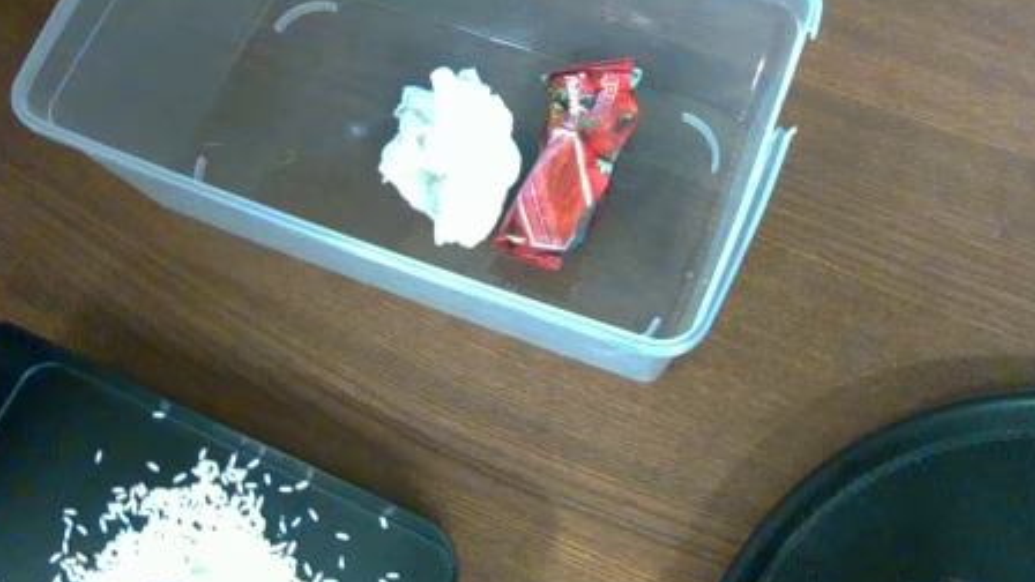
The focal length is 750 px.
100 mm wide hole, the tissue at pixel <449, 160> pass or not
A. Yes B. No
A.

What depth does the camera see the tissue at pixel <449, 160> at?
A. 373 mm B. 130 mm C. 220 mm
A.

